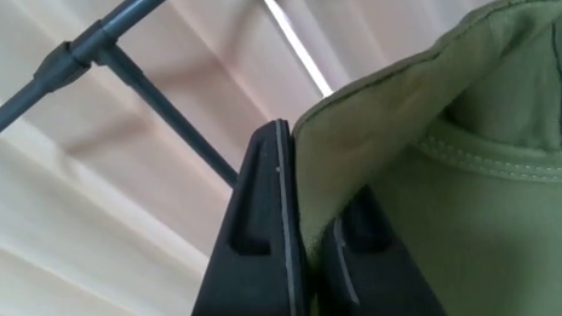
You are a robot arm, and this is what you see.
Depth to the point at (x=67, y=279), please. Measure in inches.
29.4 inches
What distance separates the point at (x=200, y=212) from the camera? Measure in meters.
0.748 meters
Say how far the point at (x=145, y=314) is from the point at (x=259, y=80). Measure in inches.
24.4 inches
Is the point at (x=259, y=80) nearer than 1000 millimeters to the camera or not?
yes
